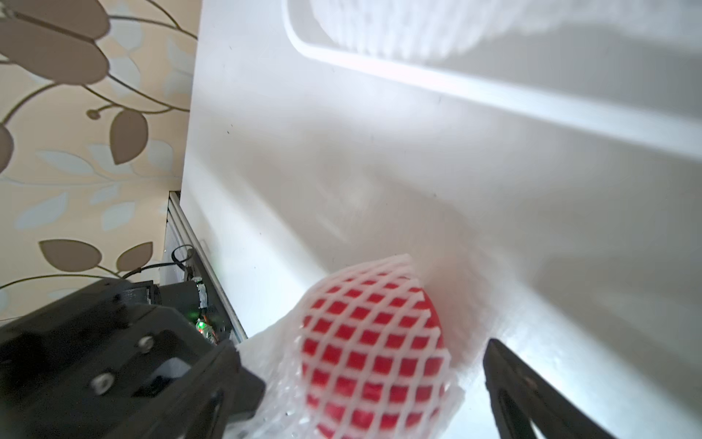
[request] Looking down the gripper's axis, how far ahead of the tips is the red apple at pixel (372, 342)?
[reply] 0.5 in.
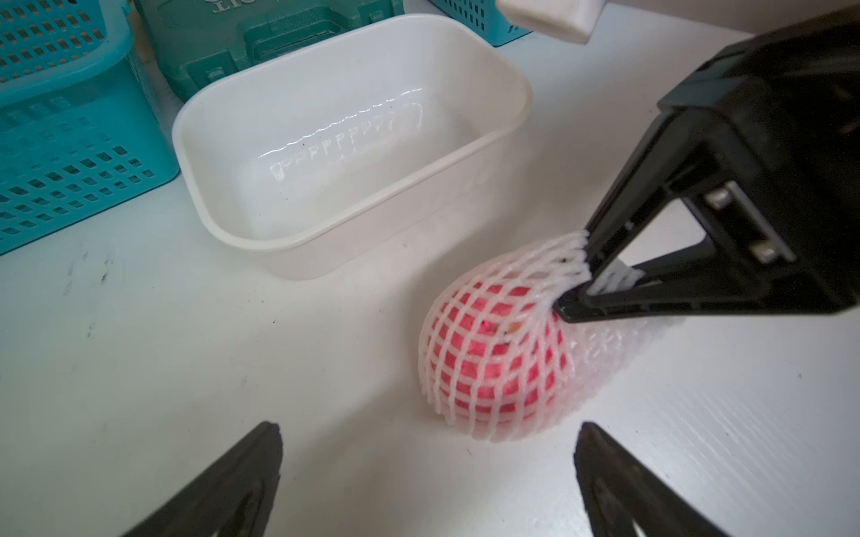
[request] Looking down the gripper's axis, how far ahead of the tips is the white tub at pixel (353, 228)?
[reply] 4.8 in.
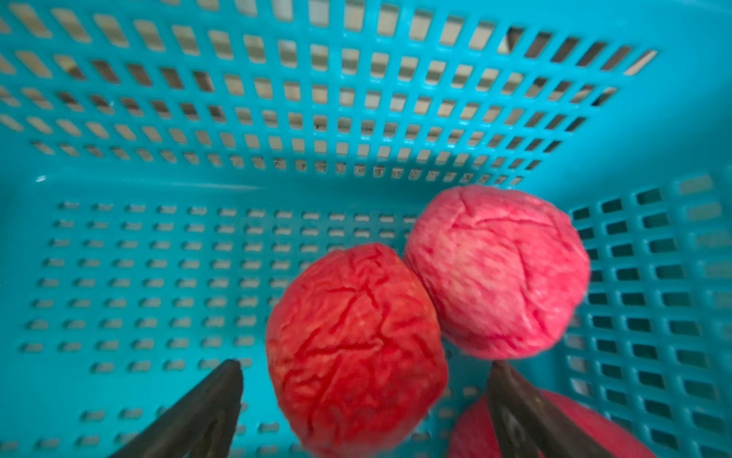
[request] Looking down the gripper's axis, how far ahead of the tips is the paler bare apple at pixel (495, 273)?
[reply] 0.4 in.
